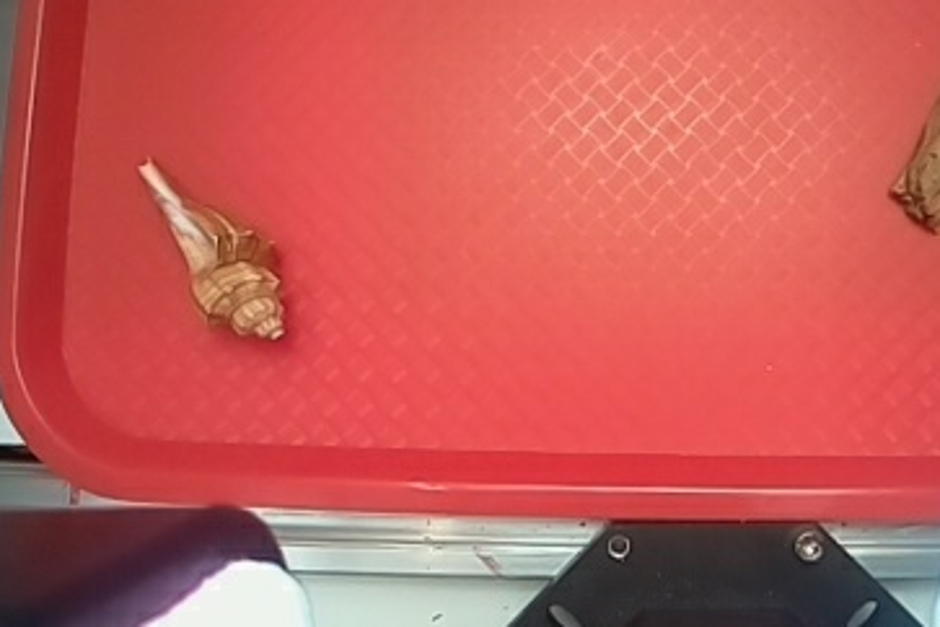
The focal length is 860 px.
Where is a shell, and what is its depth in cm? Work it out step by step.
Position in the image: (216, 257)
Edge pixels: (185, 261), (254, 232)
Size in pixels = √((254 - 185)² + (261 - 232)²) = 75 px
True size ≈ 2.5 cm
Depth = focal length × true size / size in pixels = 860 × 2.5 / 75 = 28.7 cm
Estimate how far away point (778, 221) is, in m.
0.290
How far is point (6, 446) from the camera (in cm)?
29.7
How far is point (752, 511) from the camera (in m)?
0.267
